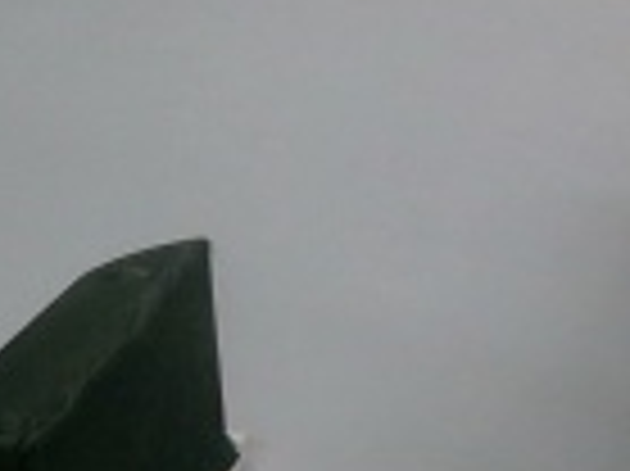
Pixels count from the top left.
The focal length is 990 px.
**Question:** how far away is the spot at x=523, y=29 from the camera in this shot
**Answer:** The spot at x=523, y=29 has a depth from the camera of 414 mm.

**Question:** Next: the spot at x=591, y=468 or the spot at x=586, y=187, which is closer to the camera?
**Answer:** Checking the spot at x=591, y=468 against the spot at x=586, y=187, the one with less depth is the spot at x=591, y=468.

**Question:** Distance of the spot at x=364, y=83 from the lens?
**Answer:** The distance from the camera to the spot at x=364, y=83 is 405 mm.

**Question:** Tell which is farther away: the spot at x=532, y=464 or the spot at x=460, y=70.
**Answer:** Depth comparison of the spot at x=532, y=464 and the spot at x=460, y=70: the farther is the spot at x=460, y=70.

